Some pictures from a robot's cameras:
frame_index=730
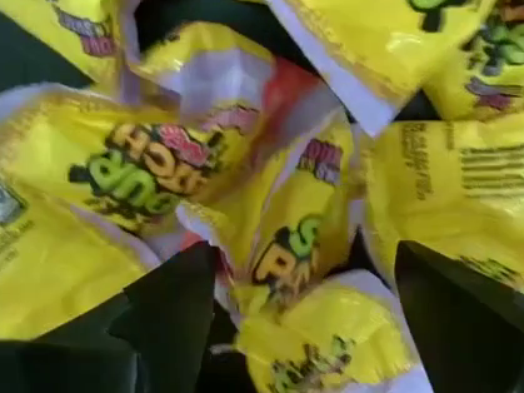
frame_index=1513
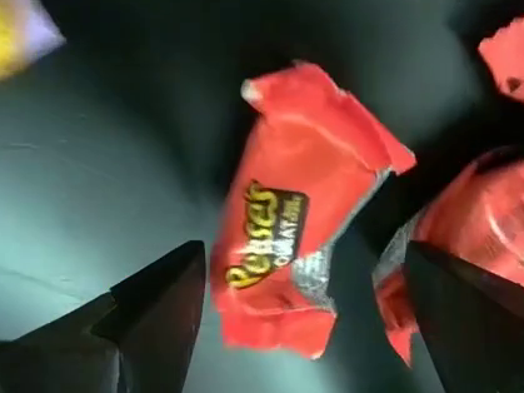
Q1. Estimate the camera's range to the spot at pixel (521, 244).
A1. 9.2 centimetres

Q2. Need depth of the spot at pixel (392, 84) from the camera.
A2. 9.5 centimetres

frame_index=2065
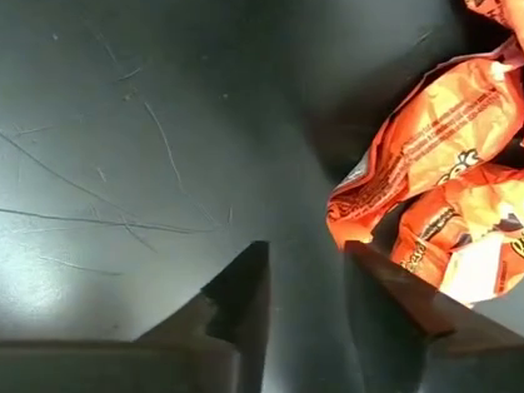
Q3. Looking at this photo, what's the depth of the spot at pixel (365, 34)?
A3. 11.0 centimetres

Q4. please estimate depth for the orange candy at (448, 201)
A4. 13.0 centimetres

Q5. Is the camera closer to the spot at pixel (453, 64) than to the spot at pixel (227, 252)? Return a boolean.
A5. true

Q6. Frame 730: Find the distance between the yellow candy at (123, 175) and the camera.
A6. 10.3 centimetres

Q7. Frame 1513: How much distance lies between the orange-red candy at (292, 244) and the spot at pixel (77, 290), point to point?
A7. 7.5 centimetres

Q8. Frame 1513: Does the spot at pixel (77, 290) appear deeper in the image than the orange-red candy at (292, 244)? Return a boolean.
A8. true

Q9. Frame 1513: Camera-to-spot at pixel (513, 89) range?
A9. 8.6 centimetres

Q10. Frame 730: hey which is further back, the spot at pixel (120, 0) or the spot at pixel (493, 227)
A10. the spot at pixel (493, 227)

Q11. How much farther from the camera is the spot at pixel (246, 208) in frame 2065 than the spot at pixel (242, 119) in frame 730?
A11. 3.7 centimetres

